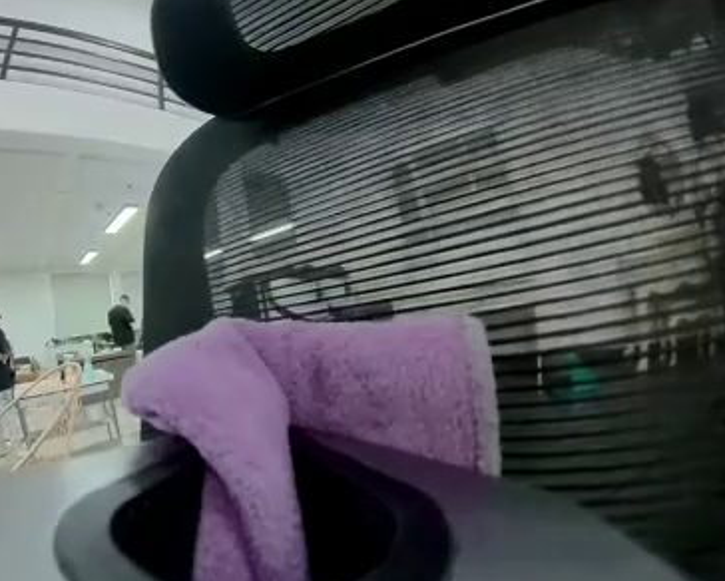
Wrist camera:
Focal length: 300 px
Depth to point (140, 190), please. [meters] ~2.82 metres
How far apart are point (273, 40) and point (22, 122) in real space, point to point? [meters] ~2.61 metres
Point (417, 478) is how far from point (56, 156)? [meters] ~3.36 metres
